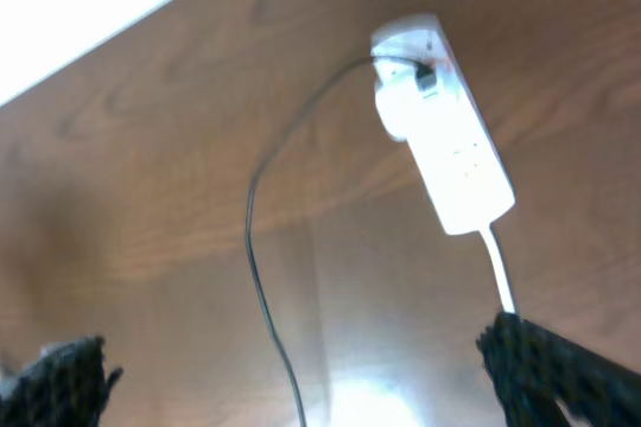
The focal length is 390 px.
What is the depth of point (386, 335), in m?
0.385
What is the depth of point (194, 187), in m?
0.477
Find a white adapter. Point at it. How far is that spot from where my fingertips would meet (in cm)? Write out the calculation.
Where the fingertips would meet: at (279, 353), depth ~ 9.5 cm
White adapter: at (427, 107), depth ~ 33.5 cm
Ahead = object depth - fingertip depth = 33.5 - 9.5 = 24.0 cm
Right of the fingertips ~ 12.9 cm
Down from the fingertips ~ -12.6 cm
Straight-line distance = sqrt(ahead**2 + right**2 + down**2) = sqrt(24.0**2 + 12.9**2 + (-12.6)**2) = 30.0 cm
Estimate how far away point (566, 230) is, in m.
0.340
